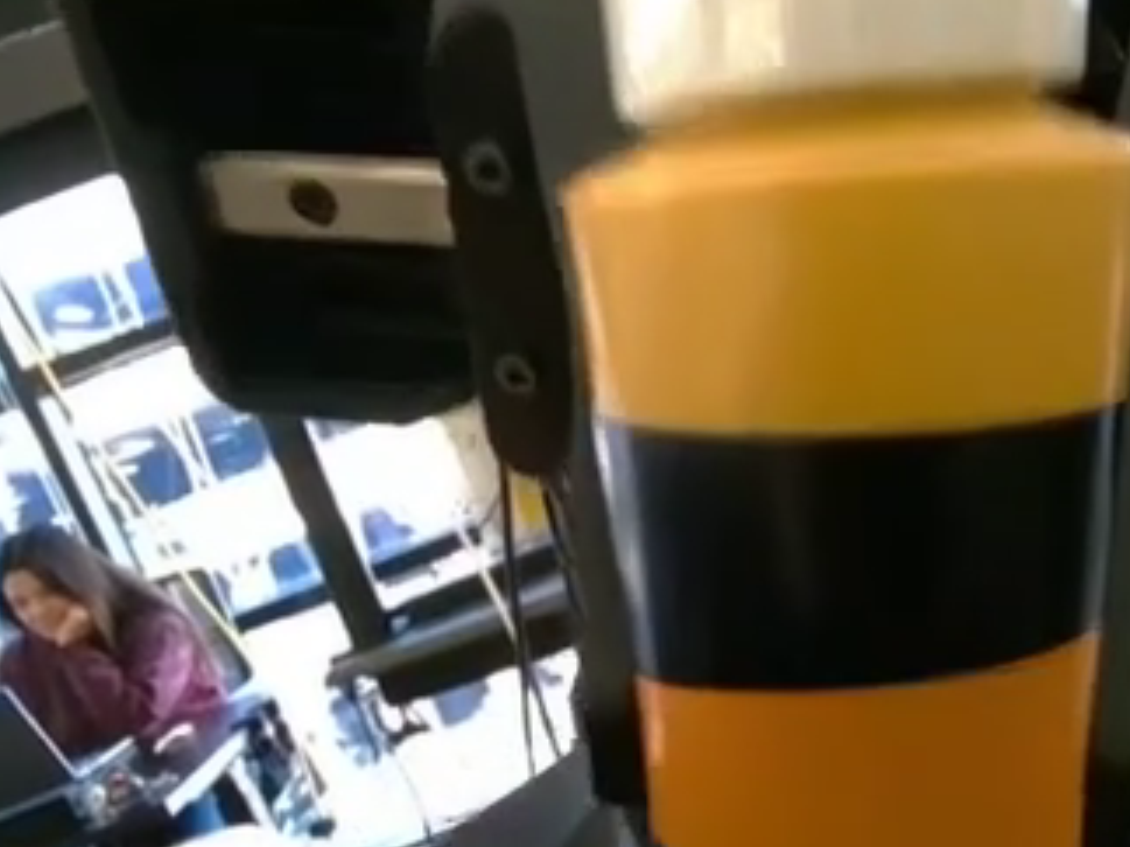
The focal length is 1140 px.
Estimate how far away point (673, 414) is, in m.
0.060
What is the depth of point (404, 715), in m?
1.180
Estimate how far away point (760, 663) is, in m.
0.062
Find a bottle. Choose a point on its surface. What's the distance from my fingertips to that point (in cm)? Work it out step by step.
Where the fingertips would meet: at (819, 794), depth ≈ 11.0 cm
Bottle: at (862, 222), depth ≈ 5.4 cm
Forward = object depth - fingertip depth = 5.4 - 11.0 = -5.6 cm
Right of the fingertips ≈ -0.3 cm
Down from the fingertips ≈ -3.7 cm
Total distance = √(forward² + right² + down²) = √((-5.6)² + (-0.3)² + (-3.7)²) = 6.7 cm
